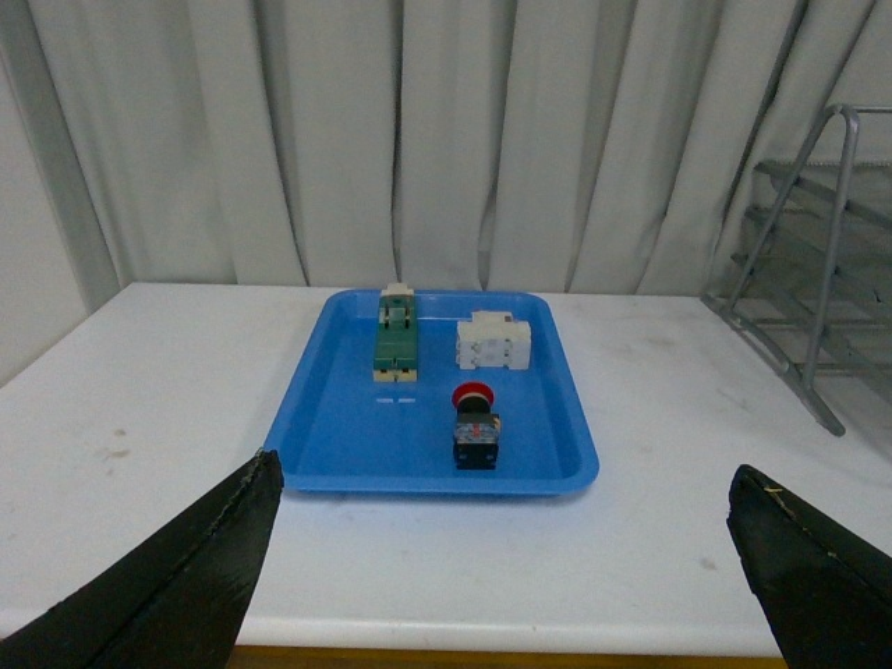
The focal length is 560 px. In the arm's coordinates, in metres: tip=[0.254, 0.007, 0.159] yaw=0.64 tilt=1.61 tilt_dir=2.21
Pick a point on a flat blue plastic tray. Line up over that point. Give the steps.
Flat blue plastic tray: pixel (350, 420)
Spot straight below the gripper: below the image
Error right in the image ≈ -0.089 m
Error up in the image ≈ 0.338 m
Image right, in the arm's axes = (cos(yaw), sin(yaw)) = (cos(0.64), sin(0.64)) = (0.802, 0.597)
Image up, in the arm's axes = (-sin(yaw), cos(yaw)) = (-0.597, 0.802)
Move = error right · image right + error up · image up = -0.089 · (0.802, 0.597) + 0.338 · (-0.597, 0.802) = (-0.273, 0.218) m
New position = tip + move = (0.254, 0.007) + (-0.273, 0.218) = (-0.019, 0.225) m
Distance to move = √((-0.273)² + 0.218²) = 0.349 m
Lined up to begin with (within 0.02 m)? 0.349 ≥ 0.02, so no
